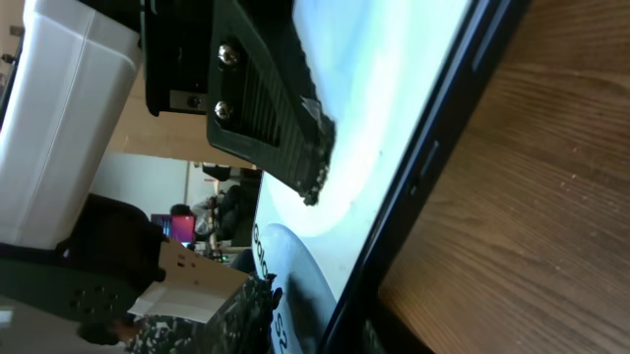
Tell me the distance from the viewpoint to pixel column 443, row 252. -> The depth of pixel column 443, row 252 is 39.2 cm.
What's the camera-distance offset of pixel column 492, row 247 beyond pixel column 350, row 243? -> Measured from the camera, pixel column 492, row 247 sits behind pixel column 350, row 243 by 26.7 cm.
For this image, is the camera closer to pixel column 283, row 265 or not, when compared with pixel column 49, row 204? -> Yep
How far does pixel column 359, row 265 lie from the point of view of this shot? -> In camera coordinates, pixel column 359, row 265 has a depth of 6.2 cm.
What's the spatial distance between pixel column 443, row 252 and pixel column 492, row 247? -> Measured point to point, pixel column 443, row 252 and pixel column 492, row 247 are 6.9 cm apart.
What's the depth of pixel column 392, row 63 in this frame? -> From the look of it, pixel column 392, row 63 is 5.4 cm from the camera.
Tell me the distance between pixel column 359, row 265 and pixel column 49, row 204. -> The distance separating pixel column 359, row 265 and pixel column 49, row 204 is roughly 25.2 cm.
